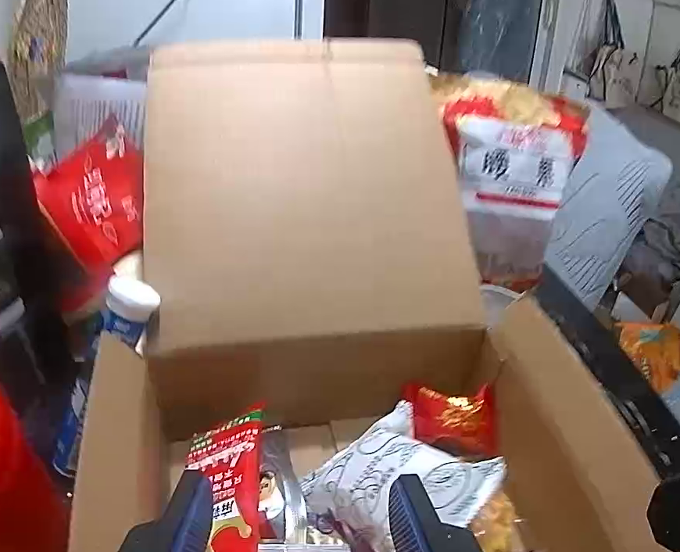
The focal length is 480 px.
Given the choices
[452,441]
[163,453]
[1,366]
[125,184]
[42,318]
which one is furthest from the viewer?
[125,184]

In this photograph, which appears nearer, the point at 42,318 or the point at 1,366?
the point at 1,366

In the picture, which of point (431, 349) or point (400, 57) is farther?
point (400, 57)

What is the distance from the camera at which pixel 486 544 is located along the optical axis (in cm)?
24.0

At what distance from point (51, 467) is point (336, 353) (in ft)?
0.699

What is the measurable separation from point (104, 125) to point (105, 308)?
227mm

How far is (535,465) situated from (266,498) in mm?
168

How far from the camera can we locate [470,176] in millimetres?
409

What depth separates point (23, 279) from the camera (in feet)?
0.755

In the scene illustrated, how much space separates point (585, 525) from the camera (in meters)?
0.214

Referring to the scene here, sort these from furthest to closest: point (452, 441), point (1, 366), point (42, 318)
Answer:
point (452, 441) > point (42, 318) > point (1, 366)

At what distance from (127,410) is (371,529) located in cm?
14.0

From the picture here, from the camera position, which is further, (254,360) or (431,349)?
(431,349)

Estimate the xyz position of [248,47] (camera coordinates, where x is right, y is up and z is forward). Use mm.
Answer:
(-69, 189, 356)

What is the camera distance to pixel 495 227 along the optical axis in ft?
1.387

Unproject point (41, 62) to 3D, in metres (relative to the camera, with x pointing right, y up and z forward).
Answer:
(-0.332, 0.267, 0.443)

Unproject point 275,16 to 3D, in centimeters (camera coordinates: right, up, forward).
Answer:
(-10.7, 49.5, 80.6)

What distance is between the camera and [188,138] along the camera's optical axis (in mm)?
318

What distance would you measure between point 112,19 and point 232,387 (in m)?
0.760

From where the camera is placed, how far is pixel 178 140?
316mm

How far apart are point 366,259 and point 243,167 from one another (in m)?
0.104

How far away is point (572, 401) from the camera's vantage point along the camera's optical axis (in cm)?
24.9

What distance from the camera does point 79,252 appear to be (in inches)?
10.09
